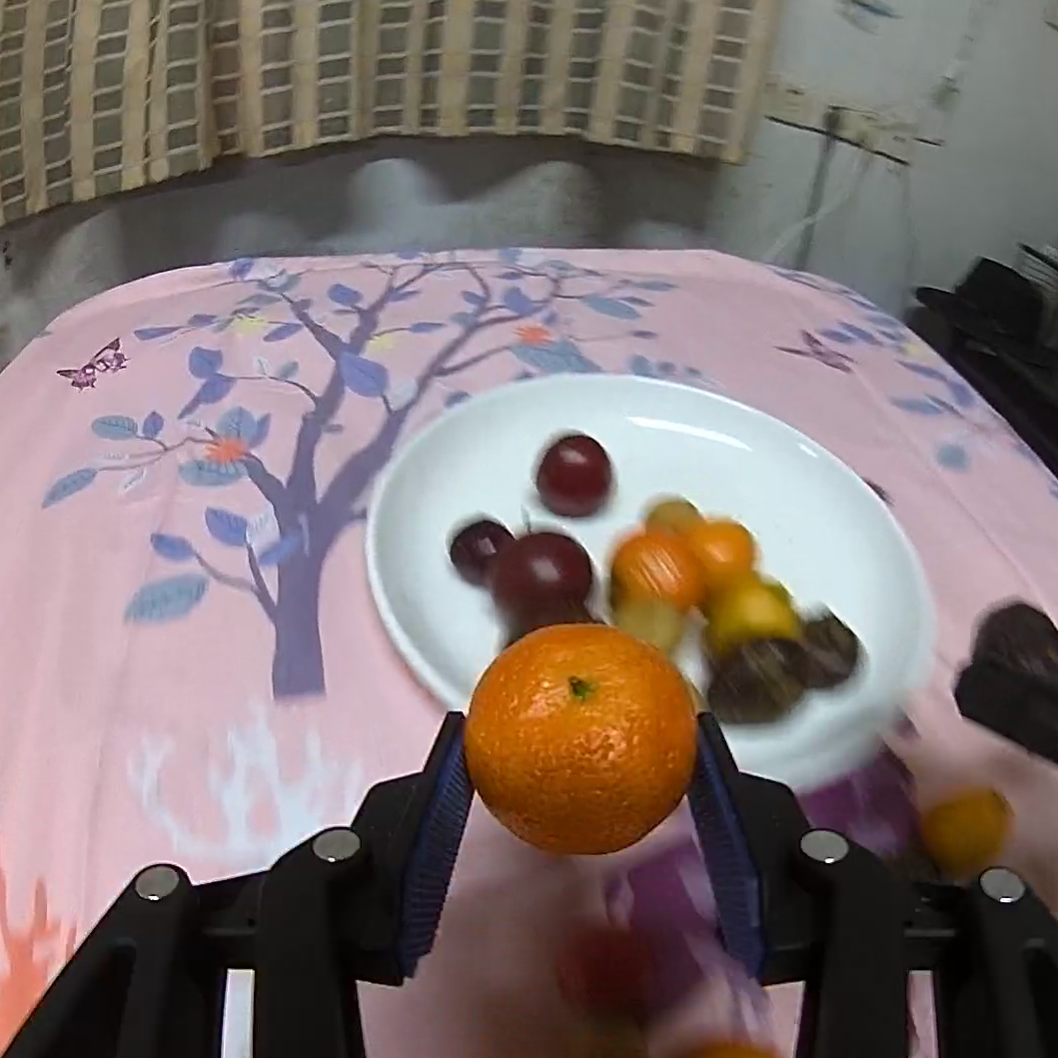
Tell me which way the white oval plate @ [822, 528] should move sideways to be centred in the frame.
Left
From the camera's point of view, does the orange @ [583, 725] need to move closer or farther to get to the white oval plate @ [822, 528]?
Farther
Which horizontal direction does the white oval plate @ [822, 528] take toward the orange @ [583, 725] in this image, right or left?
Left
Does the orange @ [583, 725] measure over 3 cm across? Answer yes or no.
Yes
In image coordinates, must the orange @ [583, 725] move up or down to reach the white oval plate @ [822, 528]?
Up
